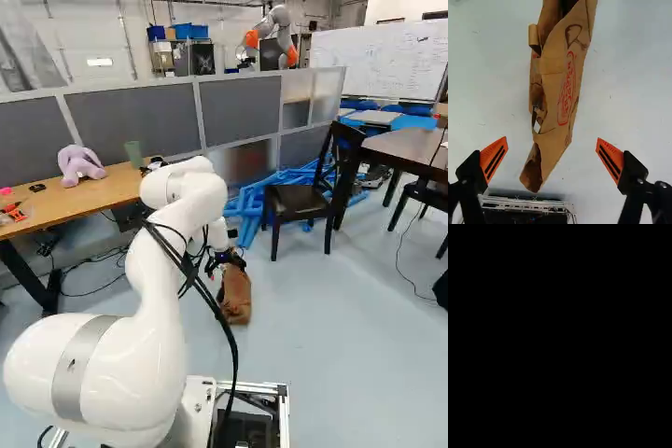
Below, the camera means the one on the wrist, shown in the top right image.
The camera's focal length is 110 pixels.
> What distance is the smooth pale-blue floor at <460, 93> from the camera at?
Roughly 41.8 cm.
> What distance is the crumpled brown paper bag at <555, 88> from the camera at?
Roughly 17.1 cm.
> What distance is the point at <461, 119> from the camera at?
Roughly 44.8 cm.
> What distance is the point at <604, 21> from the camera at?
Roughly 40.9 cm.
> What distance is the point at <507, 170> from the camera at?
Roughly 55.8 cm.
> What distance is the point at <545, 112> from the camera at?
Roughly 17.1 cm.
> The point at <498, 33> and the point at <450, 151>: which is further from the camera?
The point at <450, 151> is more distant.
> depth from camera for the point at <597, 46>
Close to 43.2 cm.
